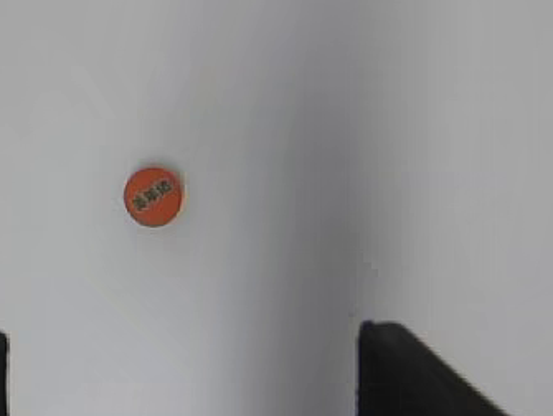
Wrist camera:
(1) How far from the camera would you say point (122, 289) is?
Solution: Approx. 402 mm
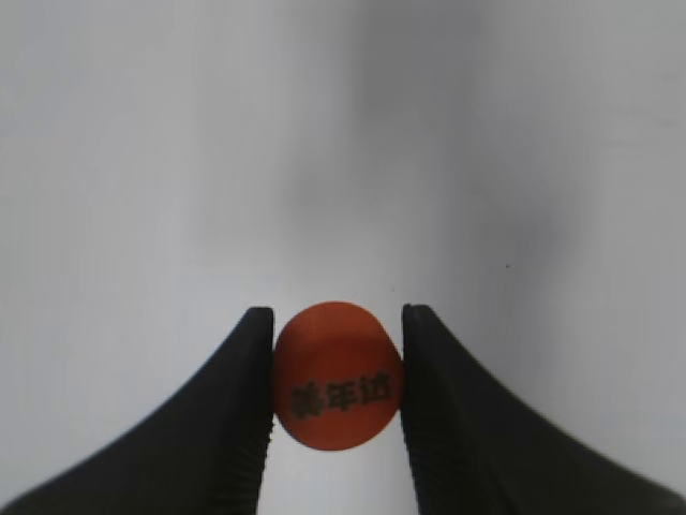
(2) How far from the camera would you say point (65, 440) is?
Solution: Approx. 204 mm
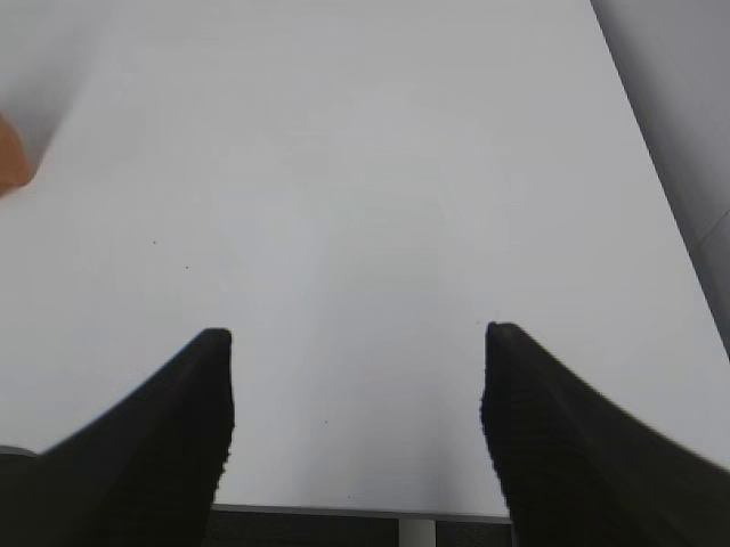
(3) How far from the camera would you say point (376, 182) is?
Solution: Approx. 446 mm
